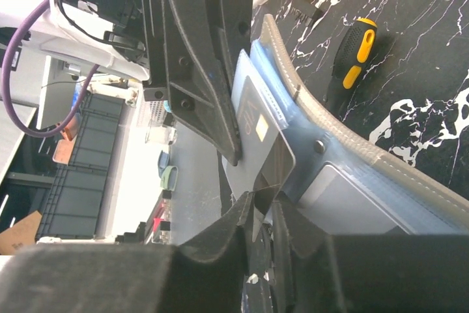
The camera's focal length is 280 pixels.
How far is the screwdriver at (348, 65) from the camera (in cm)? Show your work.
Physical size: about 3.0 cm
Opposite edges: (334, 60), (364, 72)
Size in pixels = sqrt((364 - 334)^2 + (72 - 60)^2) = 32 px
Distance = focal length * physical size / size in pixels = 280 * 3.0 / 32 = 26.2 cm
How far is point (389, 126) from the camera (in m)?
0.235
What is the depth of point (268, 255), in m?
0.362
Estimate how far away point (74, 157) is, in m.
2.344
